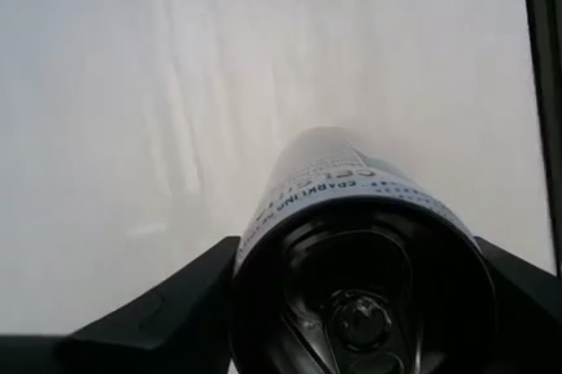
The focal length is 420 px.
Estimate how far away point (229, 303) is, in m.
0.085
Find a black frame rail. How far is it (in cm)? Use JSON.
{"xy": [549, 104], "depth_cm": 27.2}
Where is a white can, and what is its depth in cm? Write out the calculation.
Location: (356, 271)
Edge pixels: (235, 271), (488, 271)
Size in pixels = 488 - 235 = 253 px
Physical size: about 5.1 cm
Distance from the camera = focal length * physical size / size in pixels = 420 * 5.1 / 253 = 8.5 cm
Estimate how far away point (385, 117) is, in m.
0.284
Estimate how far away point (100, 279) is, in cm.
31.9
